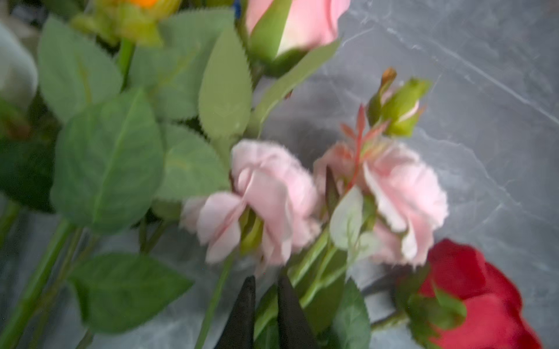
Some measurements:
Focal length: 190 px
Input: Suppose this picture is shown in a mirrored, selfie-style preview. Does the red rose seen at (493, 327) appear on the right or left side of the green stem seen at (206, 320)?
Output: left
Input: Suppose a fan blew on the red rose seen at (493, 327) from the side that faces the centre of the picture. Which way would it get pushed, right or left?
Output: right
